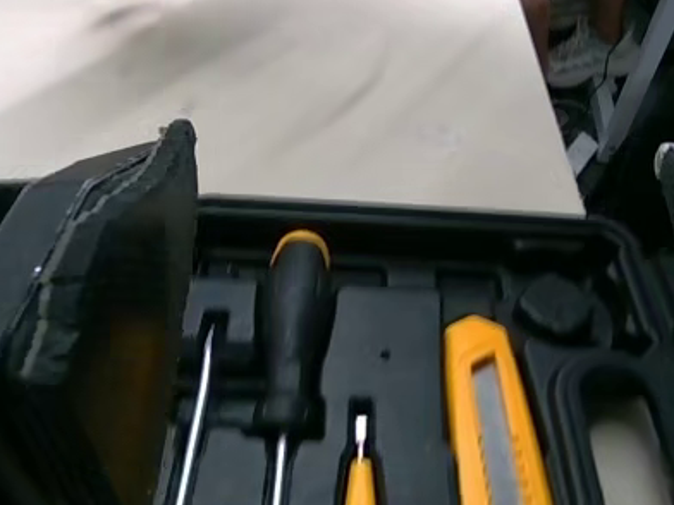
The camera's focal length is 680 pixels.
Q1. What's nearer the camera in this picture, the surface at (621, 337) or the surface at (186, 249)? Answer in a sentence.
A1. In the comparison between the surface at (621, 337) and the surface at (186, 249), the closer to the camera is the surface at (186, 249).

Q2. what is distance of the surface at (312, 346) to the camera
Answer in a sentence.
A2. From the lens, the surface at (312, 346) is about 23.3 cm away.

Q3. Next: the surface at (167, 337) or the surface at (152, 35), which is closer to the camera? Answer in a sentence.
A3. Between the surface at (167, 337) and the surface at (152, 35), the one more in the foreground is the surface at (167, 337).

